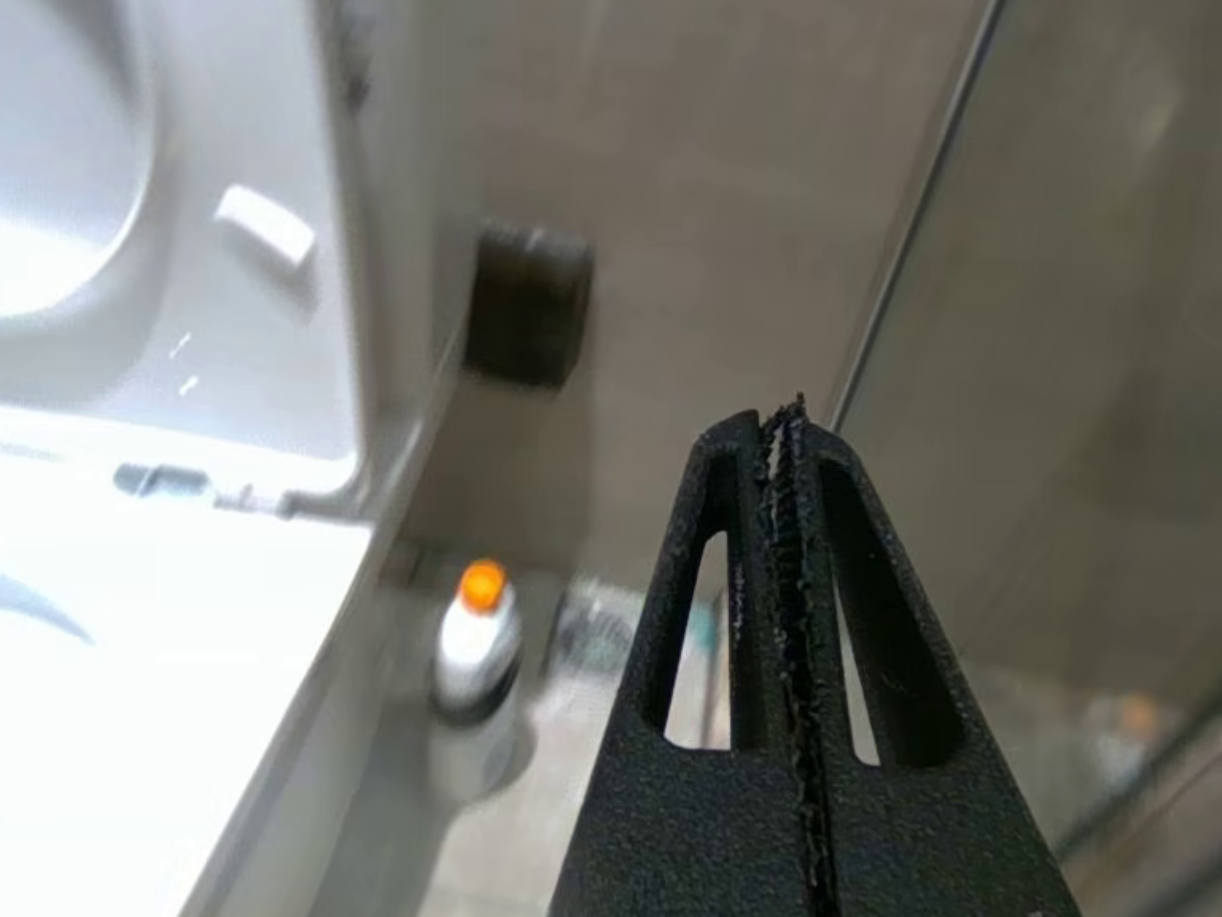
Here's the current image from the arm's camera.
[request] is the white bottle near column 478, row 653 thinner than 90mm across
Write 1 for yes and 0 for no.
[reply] 1
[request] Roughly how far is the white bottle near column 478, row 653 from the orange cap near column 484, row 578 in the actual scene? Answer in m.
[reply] Just about 0.06m.
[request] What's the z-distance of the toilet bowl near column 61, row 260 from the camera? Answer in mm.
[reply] Its depth is about 495mm.
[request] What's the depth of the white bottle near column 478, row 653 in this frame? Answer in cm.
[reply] It's about 77cm away.
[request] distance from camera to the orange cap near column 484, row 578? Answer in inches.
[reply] 30in from the camera.
